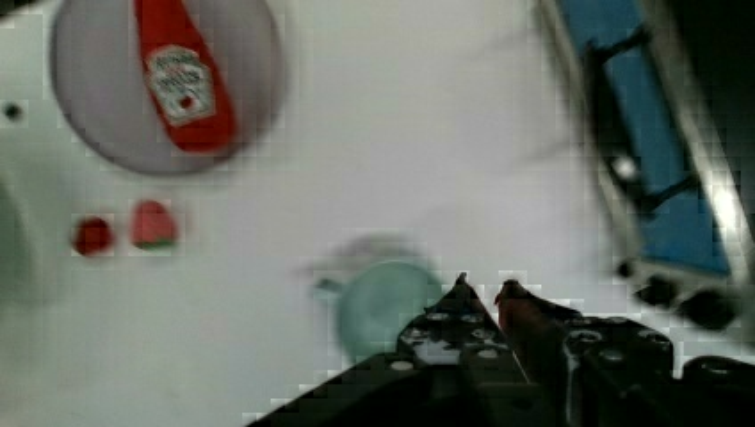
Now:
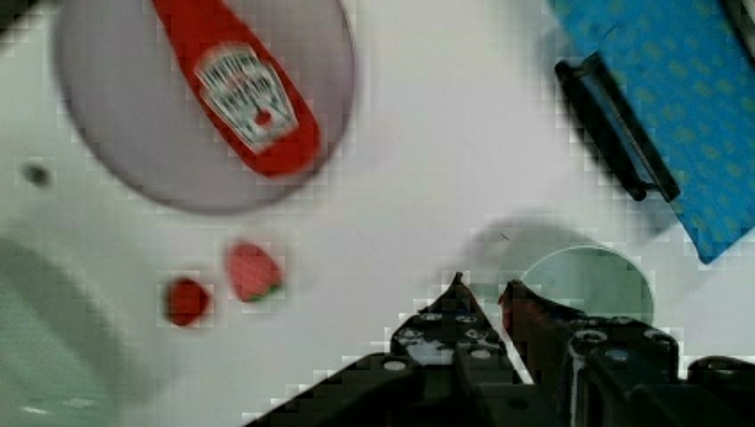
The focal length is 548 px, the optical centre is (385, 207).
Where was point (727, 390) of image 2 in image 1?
on the gripper
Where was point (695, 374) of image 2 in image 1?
on the gripper
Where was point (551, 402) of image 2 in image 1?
on the gripper
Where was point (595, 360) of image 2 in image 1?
on the gripper
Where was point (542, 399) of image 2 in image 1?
on the gripper
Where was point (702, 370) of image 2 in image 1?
on the gripper
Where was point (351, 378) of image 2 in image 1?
on the gripper
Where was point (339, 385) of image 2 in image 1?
on the gripper
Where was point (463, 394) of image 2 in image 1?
on the gripper
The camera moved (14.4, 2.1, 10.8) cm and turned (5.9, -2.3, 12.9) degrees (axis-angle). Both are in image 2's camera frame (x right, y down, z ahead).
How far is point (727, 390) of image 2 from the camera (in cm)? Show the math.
Same point in image 1: it moves with the camera, so can't triangulate
Depth ~ 9.9 cm
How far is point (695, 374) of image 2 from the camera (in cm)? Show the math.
Same point in image 1: it moves with the camera, so can't triangulate
Depth ~ 10.7 cm
